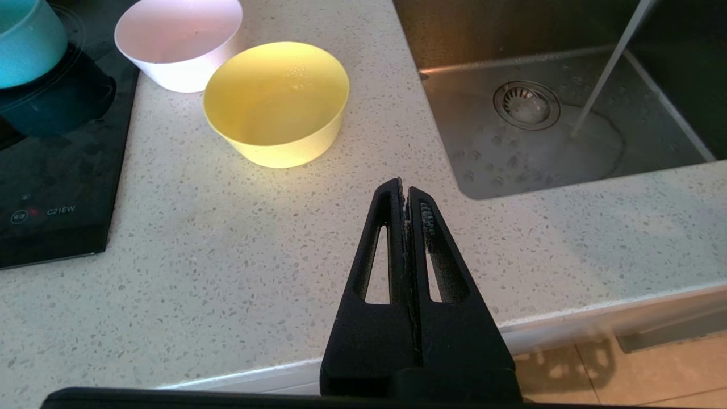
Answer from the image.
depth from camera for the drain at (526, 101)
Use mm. 666 mm
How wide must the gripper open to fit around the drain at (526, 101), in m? 0.113 m
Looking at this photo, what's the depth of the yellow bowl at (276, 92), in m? 0.354 m
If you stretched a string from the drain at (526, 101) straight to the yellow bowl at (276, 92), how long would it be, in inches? 19.3 in
